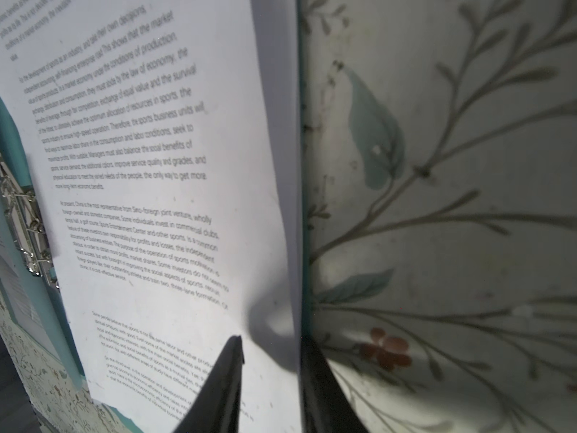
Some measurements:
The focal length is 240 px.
The z-distance from the camera to the surface at (471, 211) is 6 cm.
Comparing how far the surface at (401, 162) and the surface at (221, 226) are from the camera, the farther is the surface at (221, 226).
Measured point to point, the surface at (471, 211) and the surface at (230, 243) are 7 cm apart.
From the look of it, the surface at (195, 123) is 8 cm from the camera.
